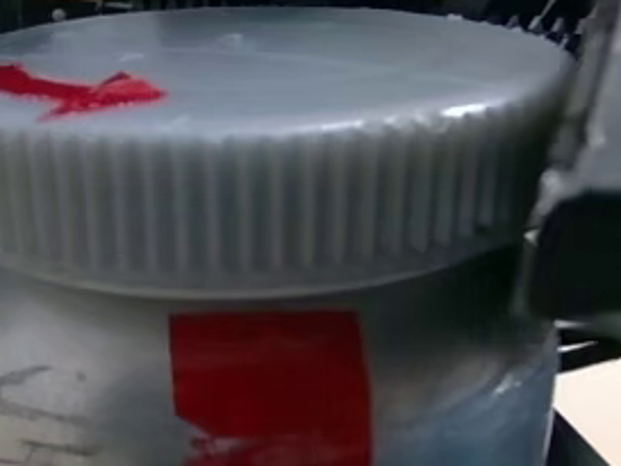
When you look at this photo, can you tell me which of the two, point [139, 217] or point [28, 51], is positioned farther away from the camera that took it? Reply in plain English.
Looks like point [28, 51].
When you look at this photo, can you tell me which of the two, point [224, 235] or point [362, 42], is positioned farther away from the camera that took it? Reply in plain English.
Looks like point [362, 42].
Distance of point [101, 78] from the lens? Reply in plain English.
I'd estimate 7.5 centimeters.
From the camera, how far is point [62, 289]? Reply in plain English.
Estimated at 6.7 centimeters.
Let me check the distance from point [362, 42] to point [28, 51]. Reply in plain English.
It's about 3.1 centimeters.
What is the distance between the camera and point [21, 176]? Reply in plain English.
It's about 6.2 centimeters away.
